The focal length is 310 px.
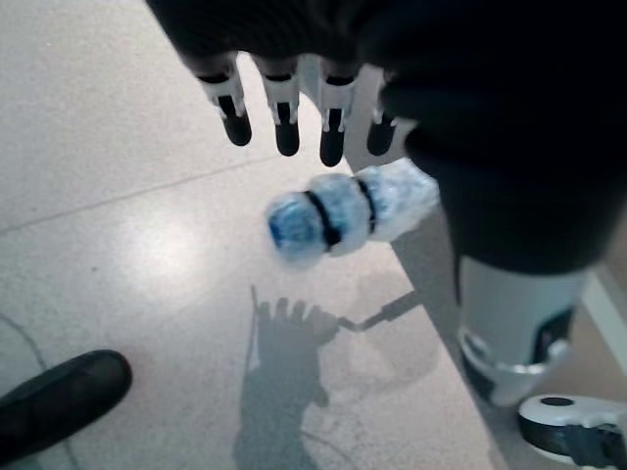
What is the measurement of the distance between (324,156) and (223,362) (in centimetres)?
30.9

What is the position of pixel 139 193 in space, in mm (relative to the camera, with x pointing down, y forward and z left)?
(-85, 440, 260)

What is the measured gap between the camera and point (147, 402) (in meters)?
0.357

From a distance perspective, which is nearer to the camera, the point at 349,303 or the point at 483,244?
the point at 483,244

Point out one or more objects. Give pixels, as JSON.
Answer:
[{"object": "handle", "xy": [337, 211]}]

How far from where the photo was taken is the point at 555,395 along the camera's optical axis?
0.462 metres

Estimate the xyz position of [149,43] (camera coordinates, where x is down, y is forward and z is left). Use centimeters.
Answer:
(-35.5, 52.0, 29.1)

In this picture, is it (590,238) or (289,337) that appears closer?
(590,238)

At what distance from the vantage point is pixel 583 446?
0.377 metres

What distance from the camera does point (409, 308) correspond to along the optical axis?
474mm

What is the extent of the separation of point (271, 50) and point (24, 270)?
45.9cm

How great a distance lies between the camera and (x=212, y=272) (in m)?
0.423

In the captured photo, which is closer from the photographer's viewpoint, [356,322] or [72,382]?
[72,382]

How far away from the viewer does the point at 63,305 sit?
0.369 metres

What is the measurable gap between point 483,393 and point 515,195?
102 millimetres

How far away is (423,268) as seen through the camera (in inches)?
19.75

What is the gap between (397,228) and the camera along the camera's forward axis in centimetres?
21.9

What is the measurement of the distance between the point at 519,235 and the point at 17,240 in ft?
1.724
